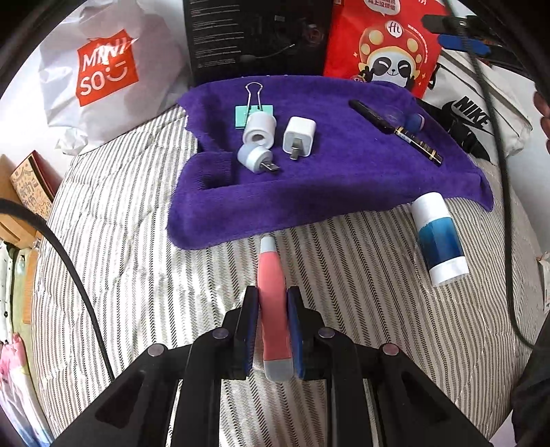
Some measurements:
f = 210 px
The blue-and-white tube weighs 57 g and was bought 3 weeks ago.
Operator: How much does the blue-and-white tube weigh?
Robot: 57 g
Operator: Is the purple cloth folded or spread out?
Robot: It is laid out mostly flat, with its near edge folded over.
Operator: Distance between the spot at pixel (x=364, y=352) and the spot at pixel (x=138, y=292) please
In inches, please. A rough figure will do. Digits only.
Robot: 6
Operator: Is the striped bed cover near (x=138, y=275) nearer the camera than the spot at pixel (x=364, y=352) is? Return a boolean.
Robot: false
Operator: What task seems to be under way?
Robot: A gripper seems to be picking up or placing a slim pink object on a striped cover.
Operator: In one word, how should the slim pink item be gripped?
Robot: Gently
